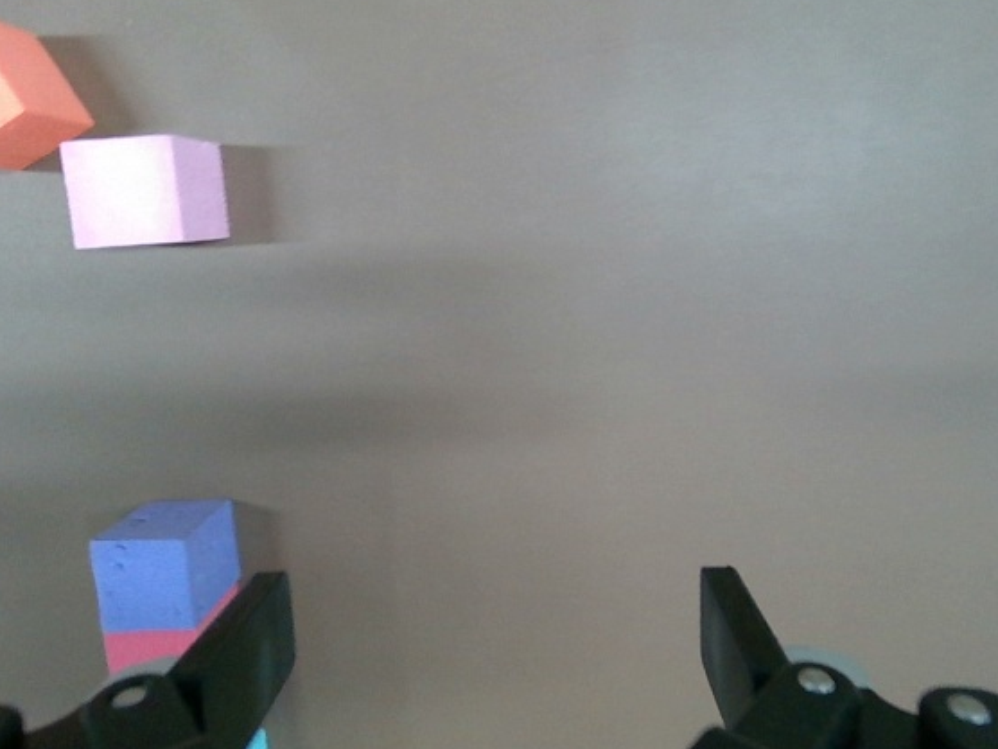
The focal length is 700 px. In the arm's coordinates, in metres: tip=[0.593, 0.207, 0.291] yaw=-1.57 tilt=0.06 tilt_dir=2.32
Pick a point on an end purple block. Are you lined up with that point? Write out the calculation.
End purple block: pixel (166, 566)
Where the gripper would land: (542, 345)
Gap right in the image ≈ -0.228 m
Gap up in the image ≈ -0.123 m
Image right, in the arm's axes = (cos(yaw), sin(yaw)) = (cos(-1.57), sin(-1.57)) = (0.001, -1.000)
Image up, in the arm's axes = (-sin(yaw), cos(yaw)) = (1.000, 0.001)
Move = gap right · image right + gap up · image up = -0.228 · (0.001, -1.000) + (-0.123) · (1.000, 0.001) = (-0.123, 0.228) m
Target = tip + move = (0.593, 0.207) + (-0.123, 0.228) = (0.470, 0.435) m
Length of the move = √((-0.123)² + 0.228²) = 0.259 m
Lined up (within 0.02 m)? 0.259 ≥ 0.02, so no
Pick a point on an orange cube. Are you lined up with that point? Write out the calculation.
Orange cube: pixel (17, 87)
Where the gripper would land: (542, 345)
Gap right in the image ≈ -0.289 m
Gap up in the image ≈ 0.159 m
Image right, in the arm's axes = (cos(yaw), sin(yaw)) = (cos(-1.57), sin(-1.57)) = (0.001, -1.000)
Image up, in the arm's axes = (-sin(yaw), cos(yaw)) = (1.000, 0.001)
Move = gap right · image right + gap up · image up = -0.289 · (0.001, -1.000) + 0.159 · (1.000, 0.001) = (0.159, 0.289) m
Target = tip + move = (0.593, 0.207) + (0.159, 0.289) = (0.752, 0.496) m
Length of the move = √(0.159² + 0.289²) = 0.330 m
Lined up (within 0.02 m)? 0.330 ≥ 0.02, so no
